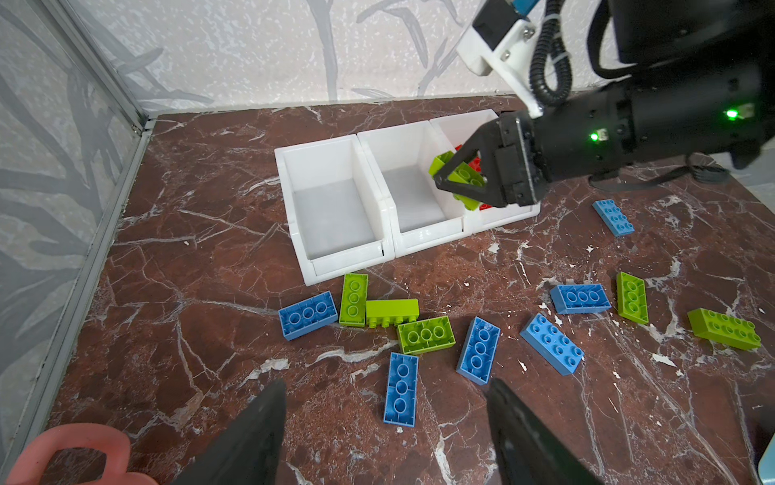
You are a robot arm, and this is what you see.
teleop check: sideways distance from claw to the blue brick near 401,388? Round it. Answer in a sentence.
Seen from the wrist camera, the blue brick near 401,388 is offset from the fingertips by 0.02 metres right.
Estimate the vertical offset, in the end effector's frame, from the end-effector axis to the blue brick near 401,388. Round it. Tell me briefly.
Go 0.18 metres down.
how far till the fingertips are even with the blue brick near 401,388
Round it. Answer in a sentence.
To be level with the blue brick near 401,388, the gripper must still advance 0.14 metres.
